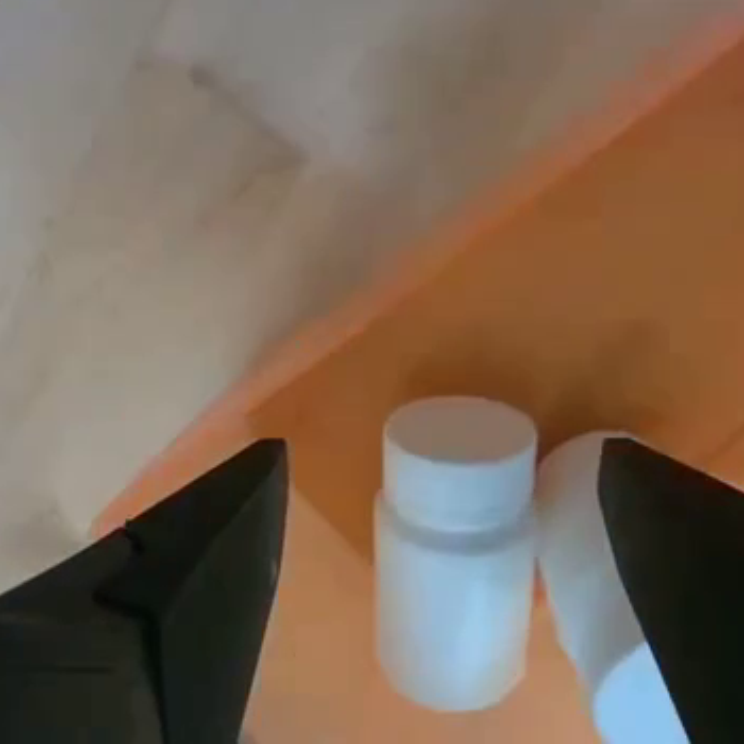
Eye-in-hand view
Vertical offset of the bottle located at 451,506 w.r.t. gripper axis, end-effector frame.
=> Down: 26 mm
Is the arm lined up on the white cap located at 462,438, give or take 35 mm?
=> Yes
How far forward until the jaws are level with the bottle located at 451,506?
=> 32 mm
Suppose you drive the end effector forward by 30 mm. Would you still come up short of the white cap located at 462,438?
=> Yes
